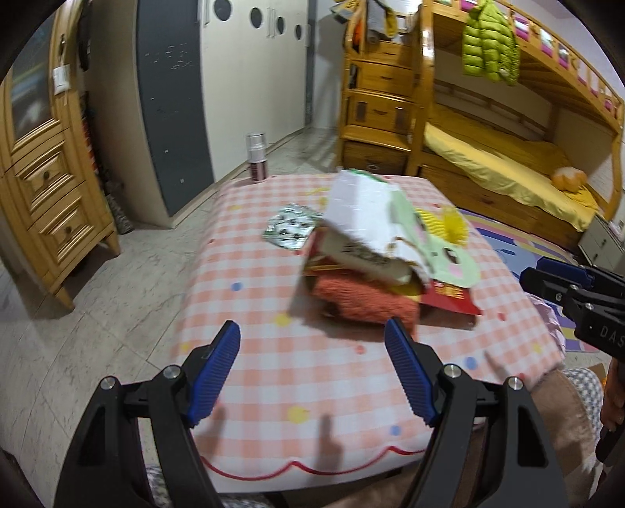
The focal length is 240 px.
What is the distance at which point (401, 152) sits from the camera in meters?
1.241

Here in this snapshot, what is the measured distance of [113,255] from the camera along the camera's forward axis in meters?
0.874

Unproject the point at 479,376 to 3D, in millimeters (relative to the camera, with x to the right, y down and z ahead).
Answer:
(157, 106, 168)

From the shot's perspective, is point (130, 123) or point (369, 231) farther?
point (130, 123)

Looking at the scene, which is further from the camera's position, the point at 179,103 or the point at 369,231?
the point at 179,103

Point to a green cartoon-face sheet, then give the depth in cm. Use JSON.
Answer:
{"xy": [449, 254], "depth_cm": 25.3}

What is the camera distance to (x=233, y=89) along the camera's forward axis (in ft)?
3.477

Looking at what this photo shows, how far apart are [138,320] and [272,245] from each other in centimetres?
69.2

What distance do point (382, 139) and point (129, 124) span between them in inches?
52.80

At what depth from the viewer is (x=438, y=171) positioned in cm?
116.8

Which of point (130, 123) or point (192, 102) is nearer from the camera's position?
point (130, 123)

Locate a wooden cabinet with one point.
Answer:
(43, 188)

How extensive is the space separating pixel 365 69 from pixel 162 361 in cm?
216.9

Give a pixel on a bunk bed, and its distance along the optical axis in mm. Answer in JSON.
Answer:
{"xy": [500, 168], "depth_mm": 1006}

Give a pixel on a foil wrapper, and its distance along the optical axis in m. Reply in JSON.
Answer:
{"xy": [291, 231], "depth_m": 0.304}

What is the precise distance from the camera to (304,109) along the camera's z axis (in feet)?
6.914

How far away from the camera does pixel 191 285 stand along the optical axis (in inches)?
10.05

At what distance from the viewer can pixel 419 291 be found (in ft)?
0.689

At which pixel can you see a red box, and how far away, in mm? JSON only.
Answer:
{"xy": [449, 299], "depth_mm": 211}

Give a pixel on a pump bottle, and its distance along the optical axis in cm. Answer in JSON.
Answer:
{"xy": [257, 158], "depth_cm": 39.9}

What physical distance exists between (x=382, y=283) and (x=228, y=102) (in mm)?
1377

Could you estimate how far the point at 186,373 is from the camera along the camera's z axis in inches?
2.83

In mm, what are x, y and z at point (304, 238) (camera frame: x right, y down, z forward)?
(-10, -32, 301)
